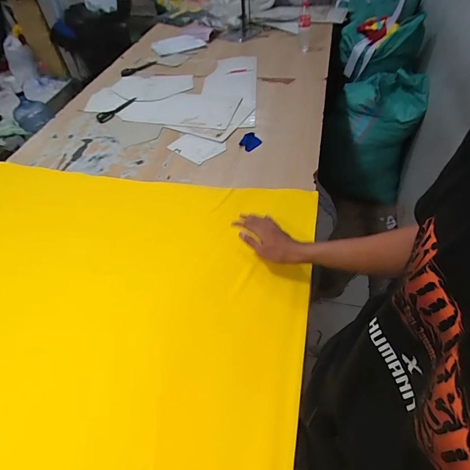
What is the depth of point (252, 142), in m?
1.218
